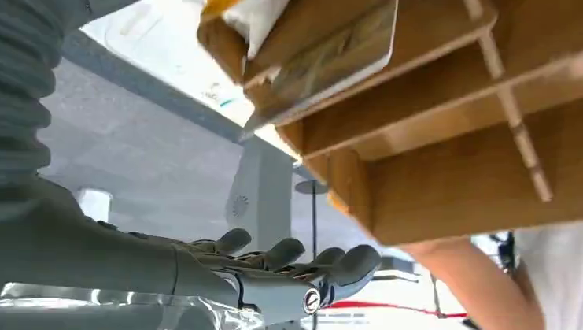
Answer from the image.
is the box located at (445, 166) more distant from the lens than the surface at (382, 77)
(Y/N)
Y
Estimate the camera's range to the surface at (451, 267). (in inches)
26 inches
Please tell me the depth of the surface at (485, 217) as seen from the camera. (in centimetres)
19 centimetres
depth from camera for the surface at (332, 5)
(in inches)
6 inches
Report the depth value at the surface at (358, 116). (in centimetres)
18 centimetres
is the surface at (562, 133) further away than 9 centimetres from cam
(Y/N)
Y
